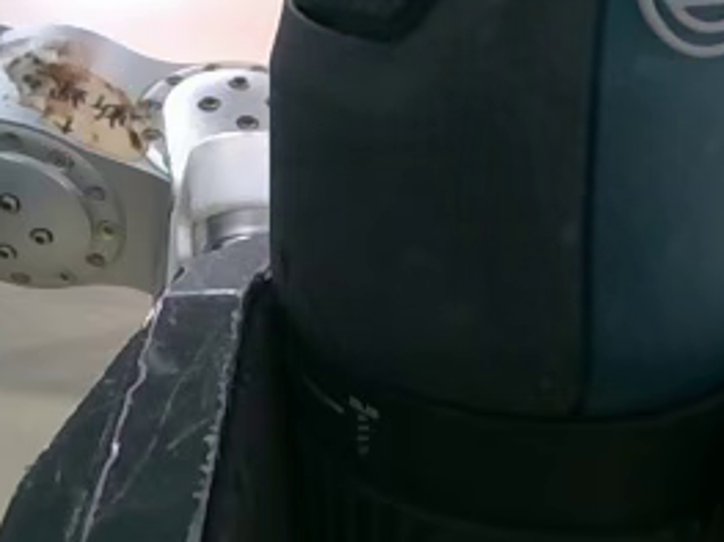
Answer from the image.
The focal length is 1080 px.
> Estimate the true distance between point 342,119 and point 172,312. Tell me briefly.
~2.0 cm
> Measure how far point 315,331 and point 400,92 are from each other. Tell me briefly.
Best guess: 2.0 cm.
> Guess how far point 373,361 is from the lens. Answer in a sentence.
It's roughly 7.4 cm from the lens.
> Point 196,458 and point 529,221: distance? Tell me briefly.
Best guess: 2.4 cm.
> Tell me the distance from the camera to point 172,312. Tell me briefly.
Close to 7.9 cm.
